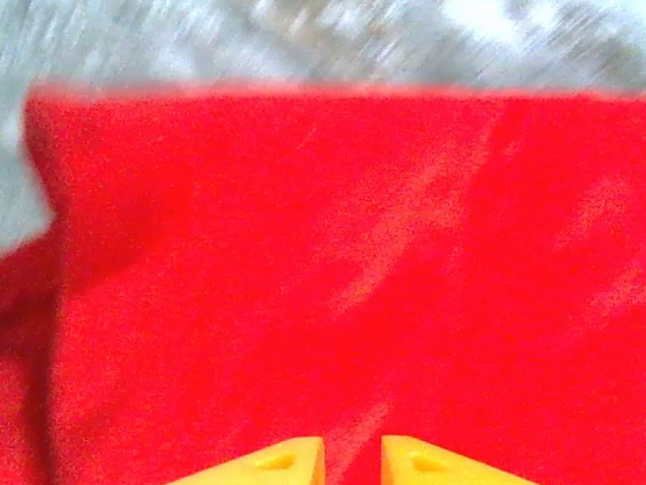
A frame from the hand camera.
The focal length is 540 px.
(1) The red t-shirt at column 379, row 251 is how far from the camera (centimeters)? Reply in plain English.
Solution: The distance from the camera to the red t-shirt at column 379, row 251 is 16 cm.
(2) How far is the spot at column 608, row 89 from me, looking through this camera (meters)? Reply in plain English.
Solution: From the lens, the spot at column 608, row 89 is about 0.23 m away.
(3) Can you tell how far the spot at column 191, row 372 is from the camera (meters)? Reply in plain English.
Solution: From the viewpoint of this photo, the spot at column 191, row 372 is 0.14 m away.
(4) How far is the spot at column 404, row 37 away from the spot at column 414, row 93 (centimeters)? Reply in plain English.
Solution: distance from the spot at column 404, row 37 to the spot at column 414, row 93 is roughly 2 cm
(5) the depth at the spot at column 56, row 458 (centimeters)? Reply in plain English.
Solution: The estimated depth of the spot at column 56, row 458 from the camera is 13 cm.
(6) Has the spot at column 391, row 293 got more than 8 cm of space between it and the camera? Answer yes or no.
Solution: yes
